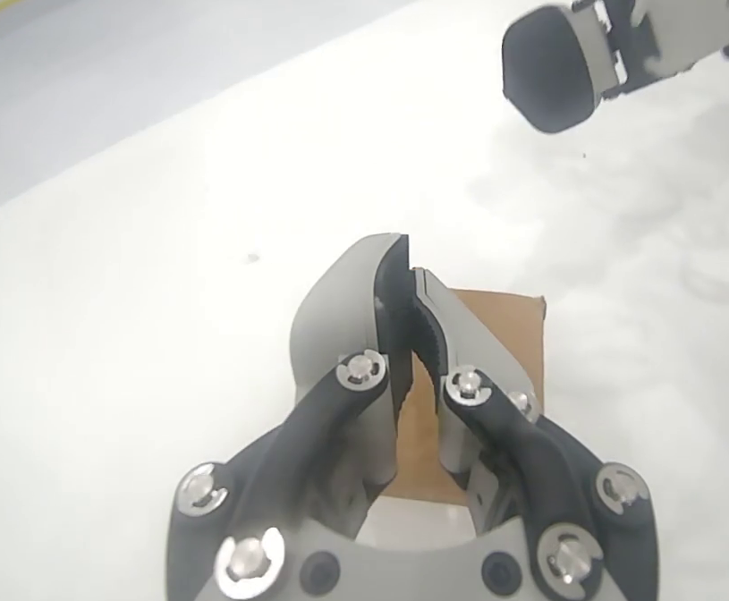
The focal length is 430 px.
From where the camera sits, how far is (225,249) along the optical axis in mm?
312

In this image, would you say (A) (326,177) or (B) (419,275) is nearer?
(B) (419,275)

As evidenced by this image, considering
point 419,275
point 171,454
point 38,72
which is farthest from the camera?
point 38,72

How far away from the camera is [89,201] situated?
0.357m

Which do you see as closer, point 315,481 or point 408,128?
point 315,481

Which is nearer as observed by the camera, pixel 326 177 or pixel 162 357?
pixel 162 357

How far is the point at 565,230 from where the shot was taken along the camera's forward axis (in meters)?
0.272

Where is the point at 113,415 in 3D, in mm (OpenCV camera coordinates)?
(-149, 68, 272)

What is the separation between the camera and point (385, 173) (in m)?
0.319

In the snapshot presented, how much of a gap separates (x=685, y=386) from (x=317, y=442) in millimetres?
235

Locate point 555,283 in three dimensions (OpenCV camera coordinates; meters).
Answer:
(0.120, -0.010, 0.258)

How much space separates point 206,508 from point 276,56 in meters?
1.724

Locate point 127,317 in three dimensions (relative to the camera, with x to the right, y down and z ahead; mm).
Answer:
(-157, 11, 301)

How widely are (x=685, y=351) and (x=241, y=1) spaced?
2.082 metres

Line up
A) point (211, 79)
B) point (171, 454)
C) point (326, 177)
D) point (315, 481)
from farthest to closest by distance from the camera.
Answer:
point (211, 79), point (326, 177), point (171, 454), point (315, 481)

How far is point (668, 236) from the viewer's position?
25.8 cm

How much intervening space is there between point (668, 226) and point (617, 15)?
15.4 cm

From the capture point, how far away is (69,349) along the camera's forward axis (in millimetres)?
298

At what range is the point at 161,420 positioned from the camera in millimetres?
265

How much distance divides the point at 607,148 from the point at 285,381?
282 millimetres

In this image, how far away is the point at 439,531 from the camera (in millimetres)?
213

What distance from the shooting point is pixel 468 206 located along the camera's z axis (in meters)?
0.294

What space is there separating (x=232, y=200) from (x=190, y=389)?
0.467 feet
